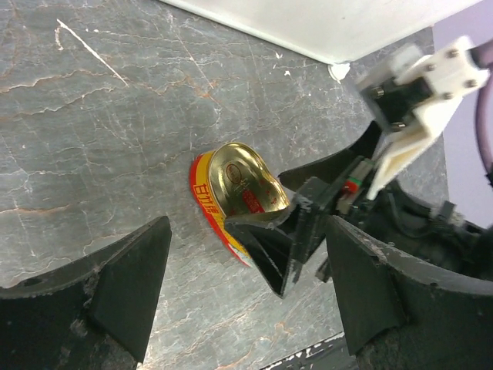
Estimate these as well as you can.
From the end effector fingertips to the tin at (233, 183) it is 13 centimeters.
